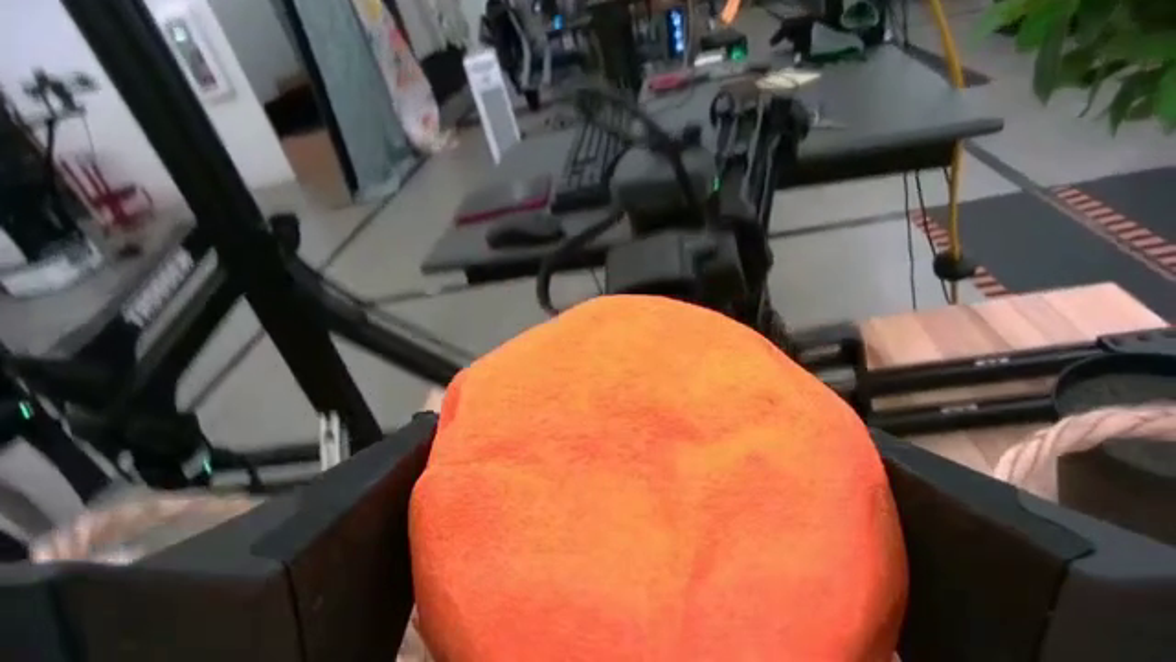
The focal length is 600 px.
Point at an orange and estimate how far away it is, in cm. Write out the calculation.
Position in the image: (653, 497)
Edges: (419, 478), (886, 478)
Size in the image = 886 - 419 = 467 px
Physical size ≈ 6.4 cm
Distance from the camera = focal length * physical size / size in the image = 600 * 6.4 / 467 = 8.2 cm
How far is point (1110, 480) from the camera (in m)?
0.363
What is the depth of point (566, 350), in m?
0.086
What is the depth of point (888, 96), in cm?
81.3
